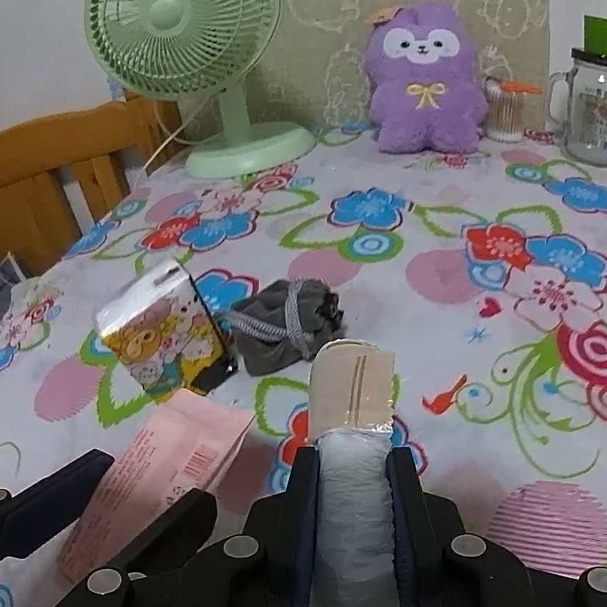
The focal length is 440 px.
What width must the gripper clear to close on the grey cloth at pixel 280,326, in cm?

6.0

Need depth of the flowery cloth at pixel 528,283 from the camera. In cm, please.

28.0

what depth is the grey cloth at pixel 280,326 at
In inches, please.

9.0

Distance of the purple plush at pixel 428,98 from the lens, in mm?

436

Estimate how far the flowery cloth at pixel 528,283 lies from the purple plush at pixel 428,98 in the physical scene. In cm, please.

28.6

